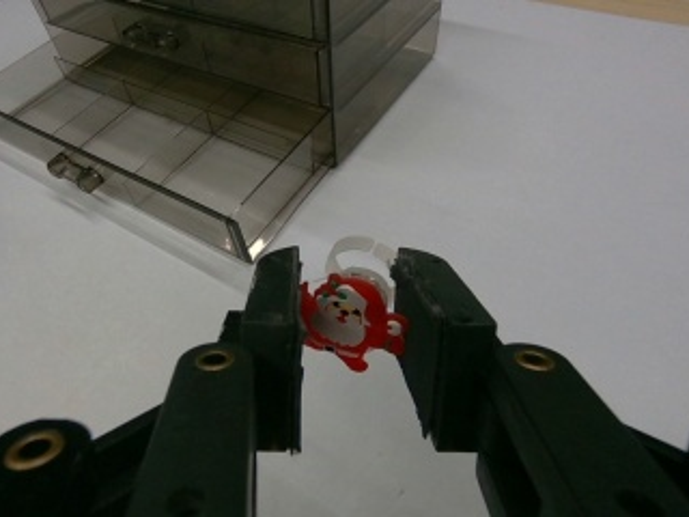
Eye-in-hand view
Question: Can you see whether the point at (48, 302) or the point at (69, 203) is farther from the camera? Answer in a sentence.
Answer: I think the point at (69, 203).

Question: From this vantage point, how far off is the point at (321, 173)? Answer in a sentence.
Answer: It's about 25.0 cm away.

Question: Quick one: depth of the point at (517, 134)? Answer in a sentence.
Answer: It's about 26.9 cm away.

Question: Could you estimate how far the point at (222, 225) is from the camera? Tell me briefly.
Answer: 20.1 cm from the camera.

